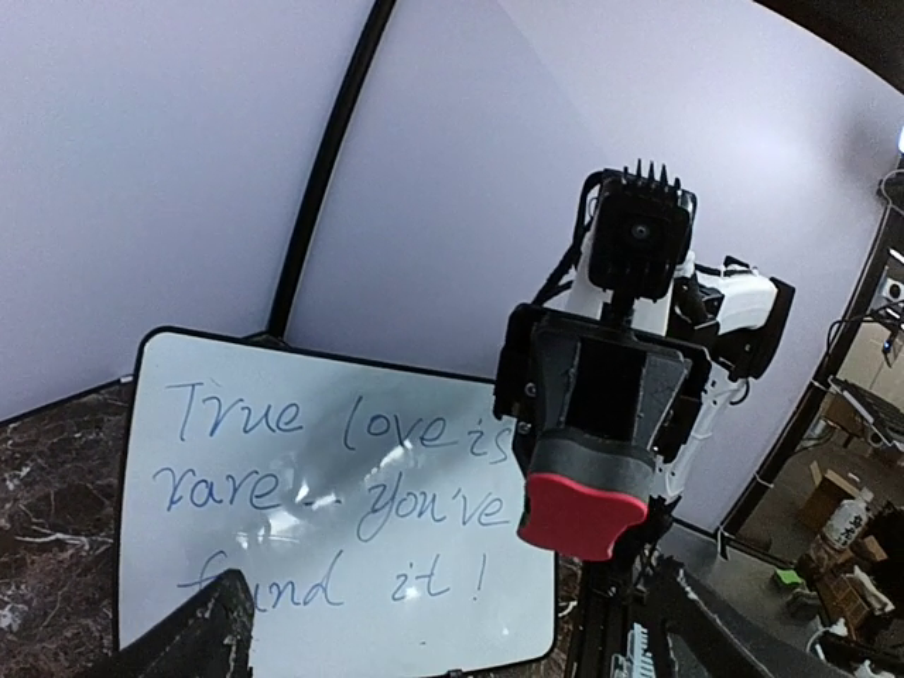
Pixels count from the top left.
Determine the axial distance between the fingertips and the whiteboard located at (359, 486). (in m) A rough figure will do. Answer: Approximately 0.25 m.
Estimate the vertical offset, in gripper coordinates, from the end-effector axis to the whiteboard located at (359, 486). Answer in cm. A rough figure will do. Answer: It's 19 cm down.
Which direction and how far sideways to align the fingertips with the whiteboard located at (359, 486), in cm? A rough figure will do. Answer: My estimate is 7 cm left.
